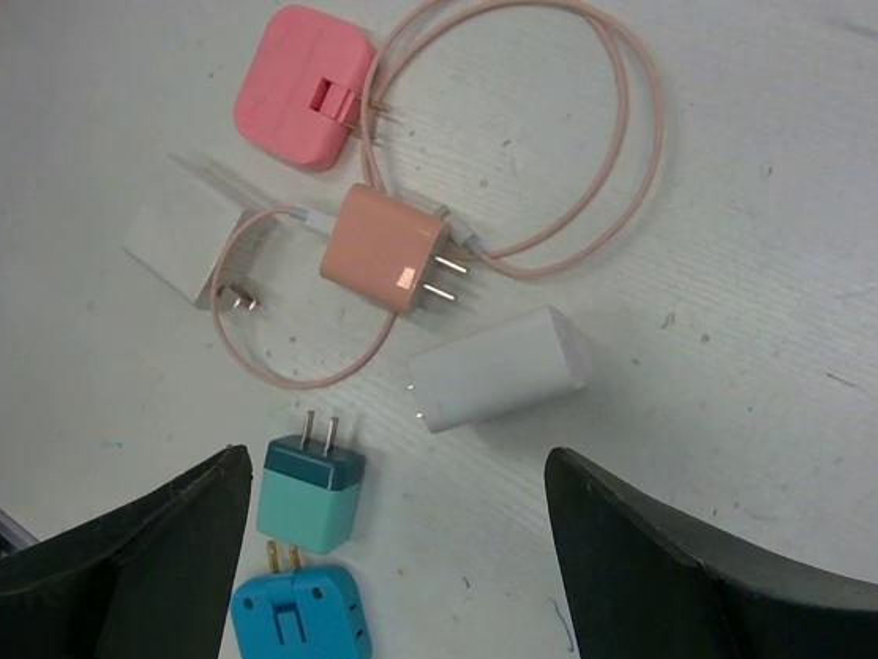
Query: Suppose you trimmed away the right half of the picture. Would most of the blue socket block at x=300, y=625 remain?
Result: yes
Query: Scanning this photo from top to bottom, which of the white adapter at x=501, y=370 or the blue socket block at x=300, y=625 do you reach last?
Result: the blue socket block
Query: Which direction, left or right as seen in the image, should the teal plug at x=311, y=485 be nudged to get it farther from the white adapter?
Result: left
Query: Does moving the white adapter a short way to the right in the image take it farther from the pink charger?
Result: yes
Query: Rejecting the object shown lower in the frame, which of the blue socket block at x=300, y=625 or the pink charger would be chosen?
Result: the pink charger
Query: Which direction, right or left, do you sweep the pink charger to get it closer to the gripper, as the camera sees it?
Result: right
